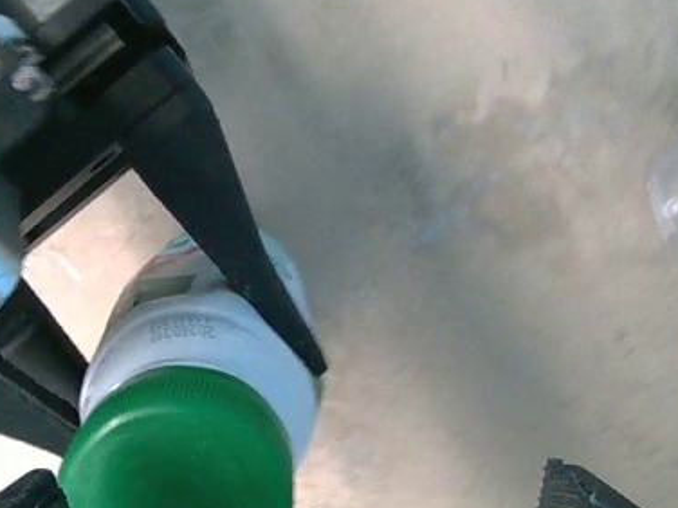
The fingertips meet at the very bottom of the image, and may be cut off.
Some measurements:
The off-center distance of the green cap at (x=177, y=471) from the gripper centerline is 2.0 centimeters to the left.
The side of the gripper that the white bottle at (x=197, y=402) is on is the left.
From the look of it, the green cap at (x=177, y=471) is 11.2 centimeters from the camera.
